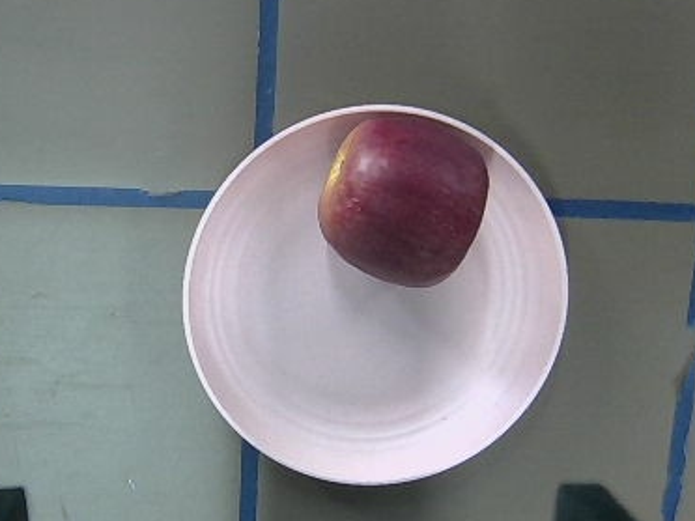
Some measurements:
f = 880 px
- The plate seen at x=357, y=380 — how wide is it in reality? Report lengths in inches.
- I'd say 7.8 inches.
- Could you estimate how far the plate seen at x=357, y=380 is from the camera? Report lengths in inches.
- Around 18.8 inches.
